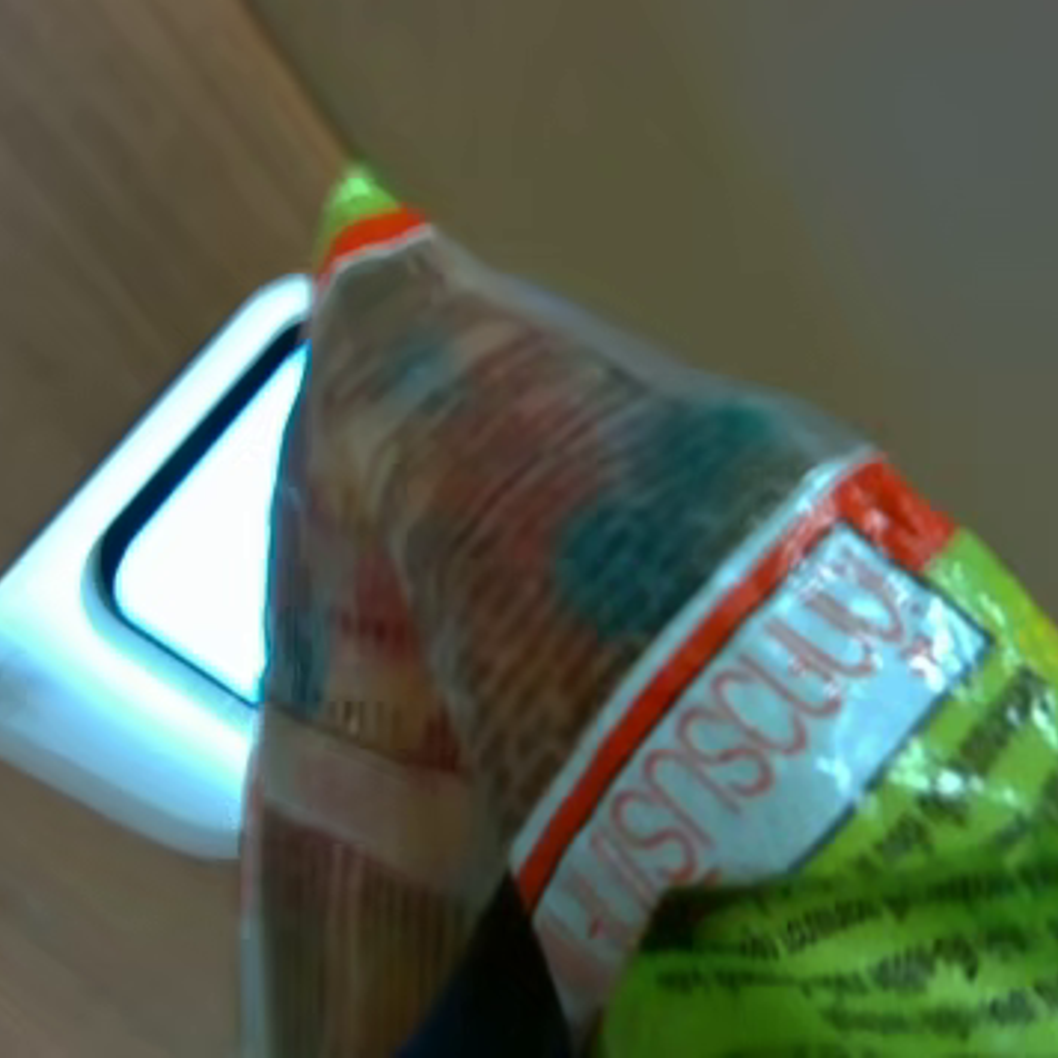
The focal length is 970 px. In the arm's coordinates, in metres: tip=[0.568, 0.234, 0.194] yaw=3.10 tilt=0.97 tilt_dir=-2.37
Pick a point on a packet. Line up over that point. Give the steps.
Packet: at (857, 786)
Where the gripper would land: (10, 783)
Gap right in the picture ≈ -0.013 m (as if seen from straight overhead; perspective puts the point's pixel right of the landing spot)
Gap up in the picture ≈ 0.010 m
Picture right, in the arm's axes = (cos(yaw), sin(yaw)) = (cos(3.10), sin(3.10)) = (-0.999, 0.042)
Picture up, in the arm's axes = (-sin(yaw), cos(yaw)) = (-0.042, -0.999)
Move = gap right × picture right + gap up × picture up = -0.013 × (-0.999, 0.042) + 0.010 × (-0.042, -0.999) = (0.013, -0.011) m
New position = tip + move = (0.568, 0.234) + (0.013, -0.011) = (0.581, 0.223) m
Distance to move = √(0.013² + (-0.011)²) = 0.017 m
Lined up before moving (within 0.02 m)? 0.017 < 0.02, so yes
